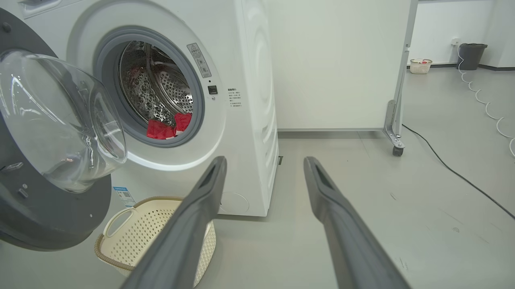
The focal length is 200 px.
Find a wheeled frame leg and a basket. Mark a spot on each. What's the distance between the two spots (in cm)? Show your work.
Wheeled frame leg: at (397, 151), depth ≈ 90.2 cm
Basket: at (122, 246), depth ≈ 56.2 cm
Difference in the image plane ≈ 108.9 cm
Depth difference = 90.2 - 56.2 = 34.0 cm
Total distance = √(difference in the image plane² + depth difference²) = √(108.9² + 34.0²) = 114.1 cm
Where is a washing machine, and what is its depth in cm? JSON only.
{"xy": [174, 53], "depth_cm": 44.8}
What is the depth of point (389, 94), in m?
0.916
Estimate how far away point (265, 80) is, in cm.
66.5
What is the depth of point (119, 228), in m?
0.562
